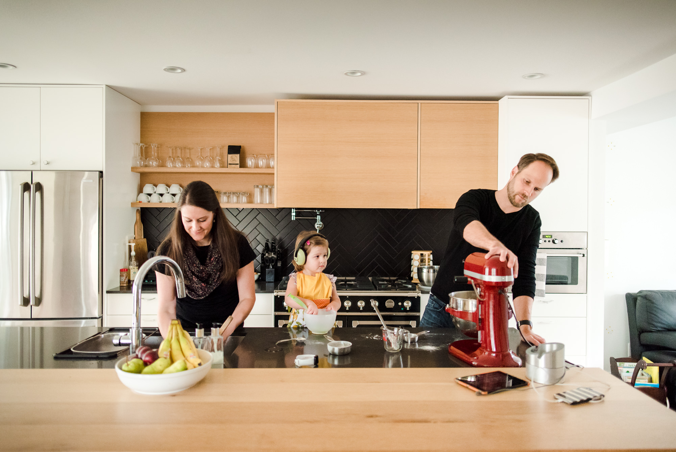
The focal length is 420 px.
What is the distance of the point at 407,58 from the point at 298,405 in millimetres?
2220

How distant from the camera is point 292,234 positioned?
12.8 feet

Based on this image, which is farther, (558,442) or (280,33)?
(280,33)

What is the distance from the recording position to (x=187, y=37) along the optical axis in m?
2.33

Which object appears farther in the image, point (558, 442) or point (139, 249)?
point (139, 249)

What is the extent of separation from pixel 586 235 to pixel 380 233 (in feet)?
5.53

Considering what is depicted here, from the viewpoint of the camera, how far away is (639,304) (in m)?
3.82

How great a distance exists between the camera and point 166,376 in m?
1.09

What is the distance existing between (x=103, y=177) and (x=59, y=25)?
123cm

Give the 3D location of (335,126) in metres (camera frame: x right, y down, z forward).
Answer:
(-0.02, -0.82, 3.44)

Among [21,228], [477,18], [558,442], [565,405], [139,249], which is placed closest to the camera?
[558,442]

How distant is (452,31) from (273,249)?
235cm

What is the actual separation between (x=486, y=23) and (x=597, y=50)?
2.82 ft

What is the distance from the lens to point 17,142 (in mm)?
3148

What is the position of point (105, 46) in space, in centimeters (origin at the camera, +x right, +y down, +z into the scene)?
(-137, -106, 246)

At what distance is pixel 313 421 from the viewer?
3.31ft

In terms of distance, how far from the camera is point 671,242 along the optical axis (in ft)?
13.6

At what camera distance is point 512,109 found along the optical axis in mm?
3324

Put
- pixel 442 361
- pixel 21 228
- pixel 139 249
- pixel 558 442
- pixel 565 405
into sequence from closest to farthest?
pixel 558 442
pixel 565 405
pixel 442 361
pixel 21 228
pixel 139 249

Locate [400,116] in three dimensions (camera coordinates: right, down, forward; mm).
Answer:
(511, -900, 3447)

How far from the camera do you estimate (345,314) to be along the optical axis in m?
3.26

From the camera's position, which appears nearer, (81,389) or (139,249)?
(81,389)

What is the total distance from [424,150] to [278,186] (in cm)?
124
